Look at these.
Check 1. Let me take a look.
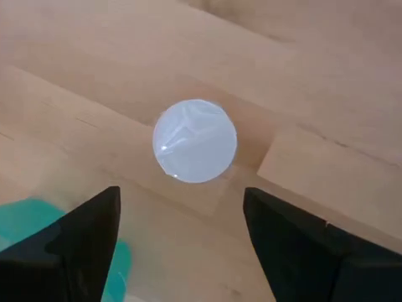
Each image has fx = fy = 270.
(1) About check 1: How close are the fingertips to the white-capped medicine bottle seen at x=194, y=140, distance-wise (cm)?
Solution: Around 4.5 centimeters, I'd say.
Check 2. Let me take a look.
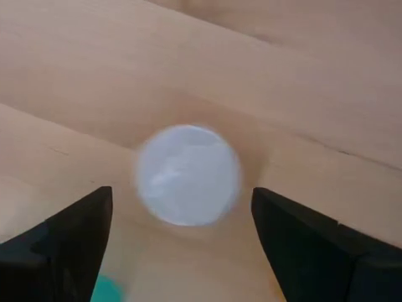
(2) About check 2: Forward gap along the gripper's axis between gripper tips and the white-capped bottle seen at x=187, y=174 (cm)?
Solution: About 1.4 centimeters.
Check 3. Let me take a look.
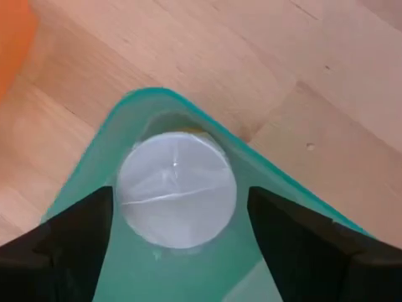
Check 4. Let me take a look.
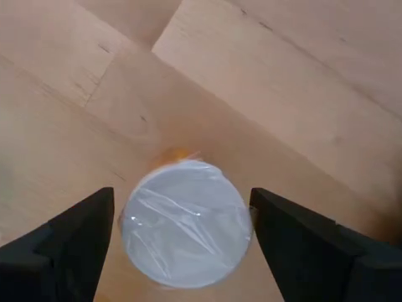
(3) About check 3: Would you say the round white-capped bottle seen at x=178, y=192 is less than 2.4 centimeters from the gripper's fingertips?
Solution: yes
